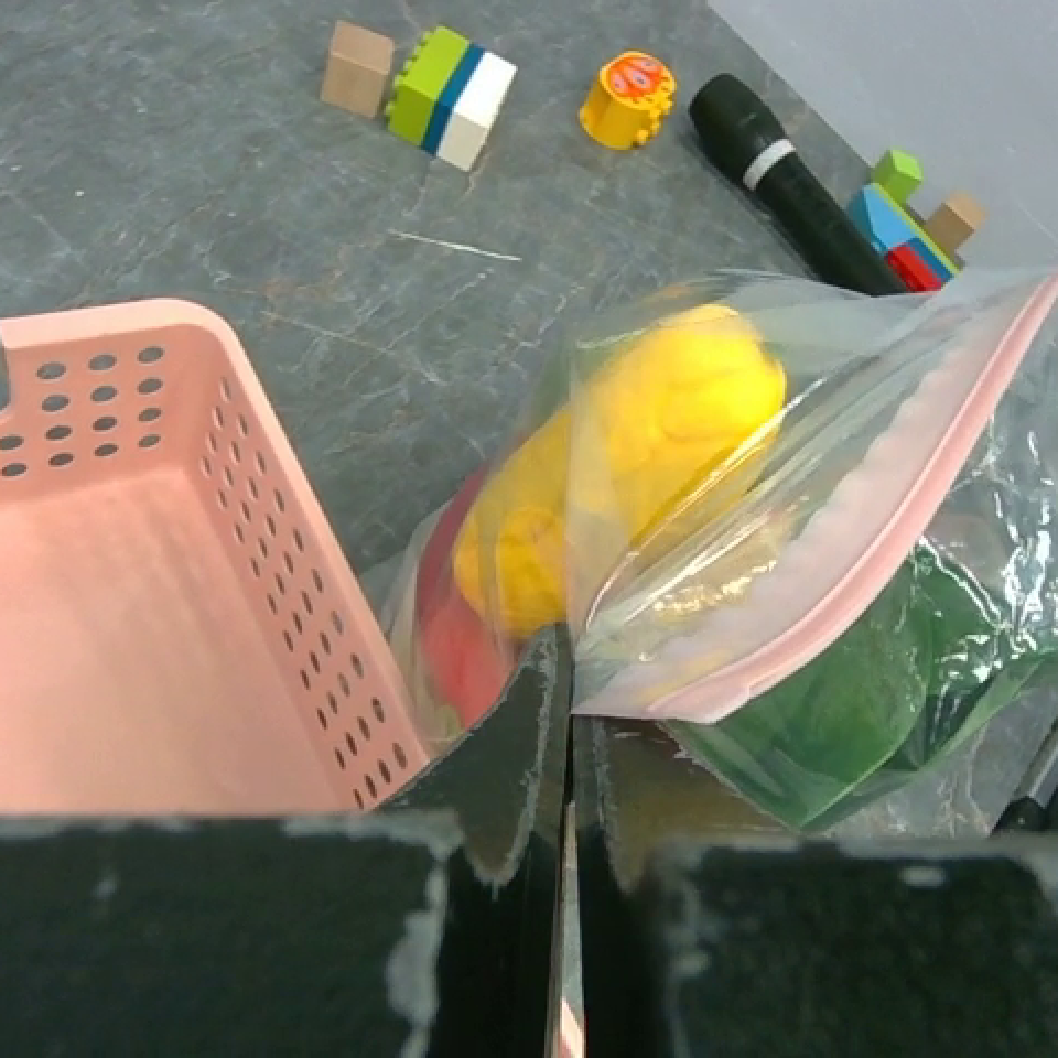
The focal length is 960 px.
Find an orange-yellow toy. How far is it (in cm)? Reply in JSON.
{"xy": [627, 109], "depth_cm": 56.2}
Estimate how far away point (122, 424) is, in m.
0.319
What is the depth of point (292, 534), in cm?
30.7
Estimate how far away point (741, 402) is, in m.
0.194
